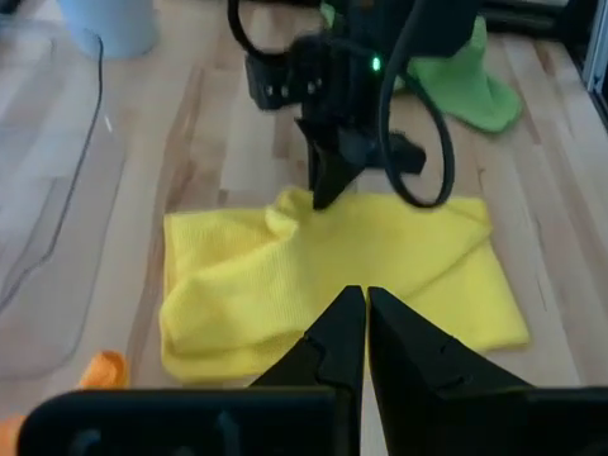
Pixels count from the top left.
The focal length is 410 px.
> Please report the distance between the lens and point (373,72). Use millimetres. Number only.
284
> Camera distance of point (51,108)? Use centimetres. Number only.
42.2
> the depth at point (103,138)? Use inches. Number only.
16.0
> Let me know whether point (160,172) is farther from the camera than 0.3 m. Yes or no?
yes
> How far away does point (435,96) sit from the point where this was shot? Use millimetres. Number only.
471
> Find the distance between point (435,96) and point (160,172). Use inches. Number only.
12.4
